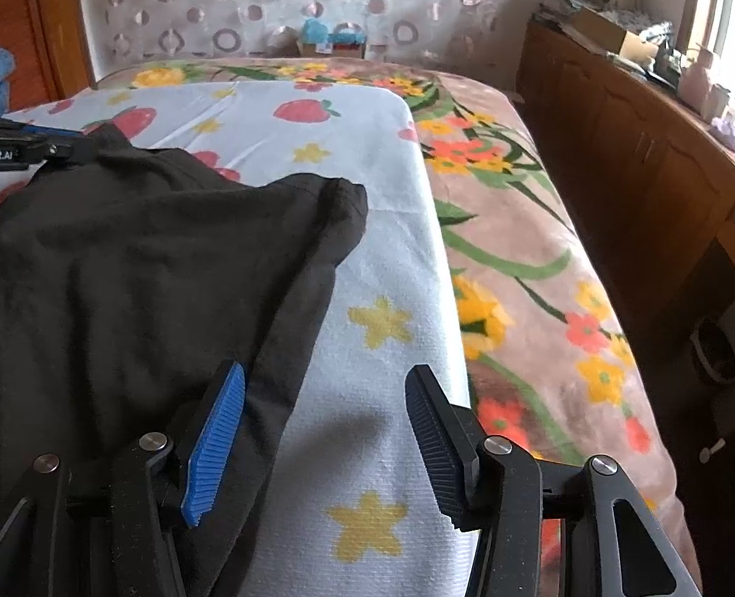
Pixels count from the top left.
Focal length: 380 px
<question>The spot at pixel (493, 153) closer than 2m to the lens?</question>
<answer>Yes</answer>
<question>The spot at pixel (77, 100) closer than 0.1m to the lens?</question>
<answer>No</answer>
<question>The spot at pixel (104, 24) closer than 0.7m to the lens?</question>
<answer>No</answer>
<question>The spot at pixel (590, 429) closer than 0.82m to the lens?</question>
<answer>Yes</answer>
<question>The spot at pixel (23, 331) closer than 0.2m to the lens?</question>
<answer>Yes</answer>
<question>The spot at pixel (569, 552) closer than 0.1m to the lens?</question>
<answer>Yes</answer>
<question>Along the viewing direction, how far away is the spot at pixel (412, 82)? (in m)</question>
<answer>1.074</answer>
